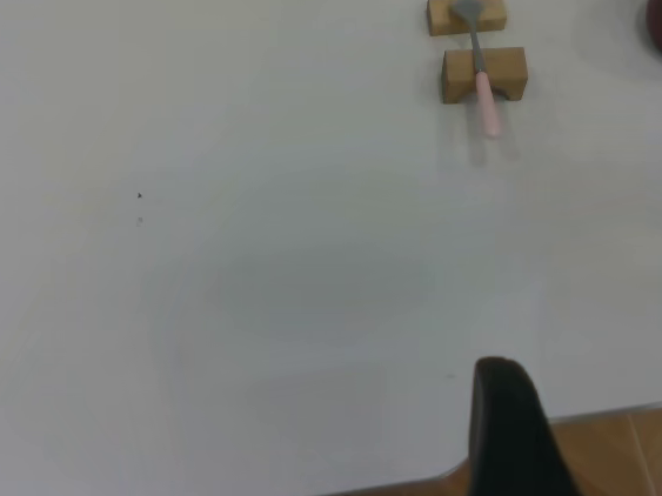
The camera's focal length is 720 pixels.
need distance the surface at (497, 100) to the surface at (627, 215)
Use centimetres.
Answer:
~13.5 cm.
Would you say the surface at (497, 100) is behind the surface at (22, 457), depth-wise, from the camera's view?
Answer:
Yep.
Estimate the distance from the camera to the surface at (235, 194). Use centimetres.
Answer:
~54.6 cm.
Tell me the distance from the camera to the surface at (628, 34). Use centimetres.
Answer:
~59.1 cm.
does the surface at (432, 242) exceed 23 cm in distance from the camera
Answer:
Yep.
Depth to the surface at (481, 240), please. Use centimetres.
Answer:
~51.6 cm.
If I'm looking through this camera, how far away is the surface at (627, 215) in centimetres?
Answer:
~51.7 cm.
